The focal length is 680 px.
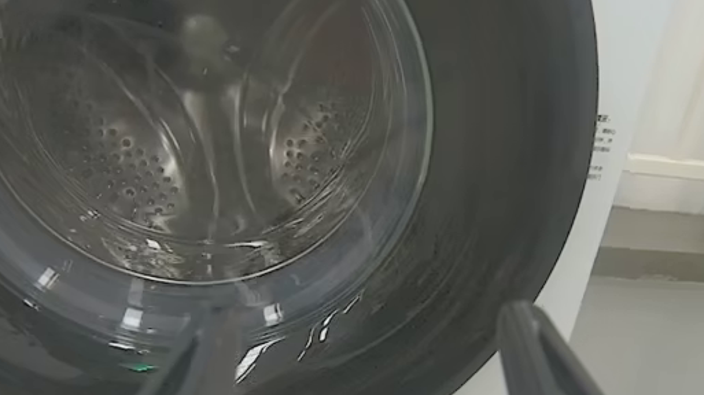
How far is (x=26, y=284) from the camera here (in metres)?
0.428

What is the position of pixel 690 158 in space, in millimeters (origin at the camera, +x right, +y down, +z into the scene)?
(823, -93, 1595)

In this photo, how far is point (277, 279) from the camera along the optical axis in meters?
0.475

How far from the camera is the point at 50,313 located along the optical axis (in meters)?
0.432

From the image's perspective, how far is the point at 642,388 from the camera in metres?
1.027

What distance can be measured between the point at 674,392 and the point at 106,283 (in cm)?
92.2

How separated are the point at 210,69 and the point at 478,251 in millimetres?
204

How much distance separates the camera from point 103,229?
1.491 ft

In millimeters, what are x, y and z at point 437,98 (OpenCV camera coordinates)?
(50, -58, 391)

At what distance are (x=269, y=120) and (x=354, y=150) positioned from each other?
0.059 m

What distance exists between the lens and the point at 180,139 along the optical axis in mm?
441

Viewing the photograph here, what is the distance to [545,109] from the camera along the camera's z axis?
0.383 metres

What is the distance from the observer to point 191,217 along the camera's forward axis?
0.463 meters

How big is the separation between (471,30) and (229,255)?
0.743 feet

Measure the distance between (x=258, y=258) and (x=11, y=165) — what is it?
0.169 m

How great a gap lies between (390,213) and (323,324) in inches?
3.53

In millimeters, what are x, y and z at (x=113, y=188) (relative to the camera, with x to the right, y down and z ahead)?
(-159, -5, 448)

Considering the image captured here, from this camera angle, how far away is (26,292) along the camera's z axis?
0.428 m
